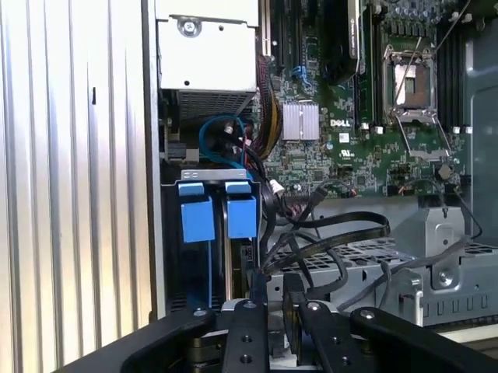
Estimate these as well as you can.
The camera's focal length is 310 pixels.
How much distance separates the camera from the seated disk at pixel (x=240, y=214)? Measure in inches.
8.3in
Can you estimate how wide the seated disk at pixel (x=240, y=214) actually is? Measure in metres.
0.020m
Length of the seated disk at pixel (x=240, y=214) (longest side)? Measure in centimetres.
3.8cm
